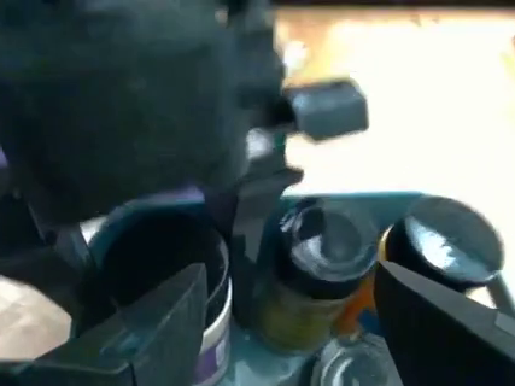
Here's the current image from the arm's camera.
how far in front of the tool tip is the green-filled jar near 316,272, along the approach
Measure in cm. 4.5 cm
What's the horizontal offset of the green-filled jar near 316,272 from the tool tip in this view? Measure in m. 0.015 m right
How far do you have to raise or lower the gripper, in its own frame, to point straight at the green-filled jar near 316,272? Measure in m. 0.020 m down
